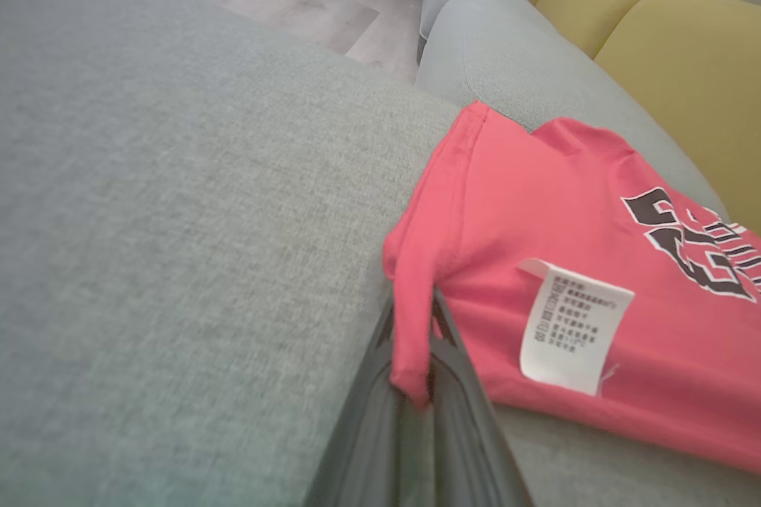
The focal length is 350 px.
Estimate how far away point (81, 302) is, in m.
0.079
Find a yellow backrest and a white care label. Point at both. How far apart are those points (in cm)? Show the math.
Yellow backrest: at (746, 76), depth ≈ 69.4 cm
White care label: at (579, 307), depth ≈ 10.4 cm
Gap in the image plane ≈ 77.2 cm
Depth gap = 69.4 − 10.4 = 59.0 cm
Straight-line distance = √(gap in the image plane² + depth gap²) = √(77.2² + 59.0²) = 97.2 cm
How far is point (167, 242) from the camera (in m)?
0.096
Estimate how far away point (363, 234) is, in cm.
12.6
